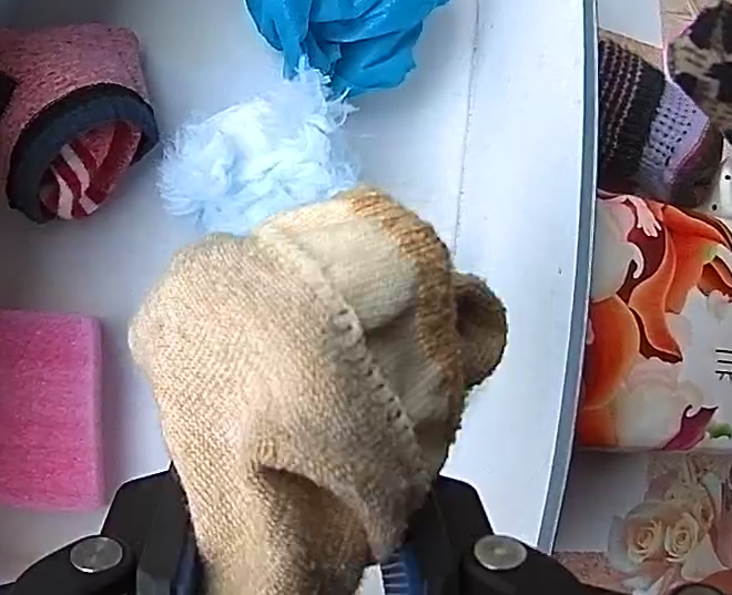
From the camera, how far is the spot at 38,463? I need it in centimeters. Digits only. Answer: 20.3
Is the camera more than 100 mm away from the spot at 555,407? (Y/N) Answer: Y
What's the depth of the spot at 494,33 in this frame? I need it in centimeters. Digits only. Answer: 27.3
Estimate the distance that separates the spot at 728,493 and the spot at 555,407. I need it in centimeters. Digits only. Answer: 19.5
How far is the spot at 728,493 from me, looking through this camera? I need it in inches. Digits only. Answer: 11.9
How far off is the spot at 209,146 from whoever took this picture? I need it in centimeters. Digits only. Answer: 21.4
